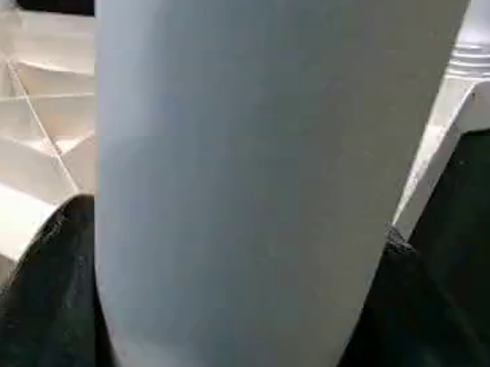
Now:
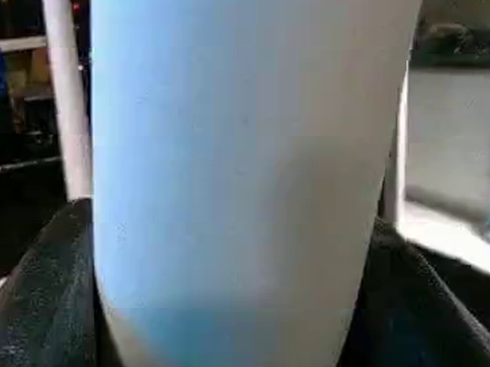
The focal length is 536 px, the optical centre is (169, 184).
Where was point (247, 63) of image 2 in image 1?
out of view
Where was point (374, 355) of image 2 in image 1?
on the gripper
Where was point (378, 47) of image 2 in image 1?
moved
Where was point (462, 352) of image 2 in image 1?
on the gripper
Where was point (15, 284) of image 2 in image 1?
on the gripper
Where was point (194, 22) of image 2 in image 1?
out of view
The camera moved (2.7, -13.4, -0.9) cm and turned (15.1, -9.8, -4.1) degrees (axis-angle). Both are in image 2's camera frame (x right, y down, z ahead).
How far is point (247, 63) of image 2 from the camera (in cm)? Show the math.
In image 1: out of view, so can't triangulate
Depth by eye ~ 6.1 cm
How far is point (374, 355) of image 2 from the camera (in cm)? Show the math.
In image 1: it moves with the camera, so can't triangulate
Depth by eye ~ 7.8 cm
